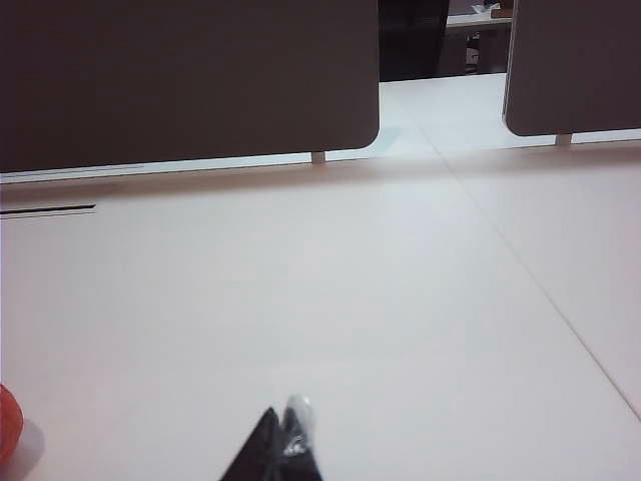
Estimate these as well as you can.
With the gripper as reference, the orange seen at (8,426) sits to the left.
The fingertips would draw even with the orange seen at (8,426) after a forward move of 10.1 cm.
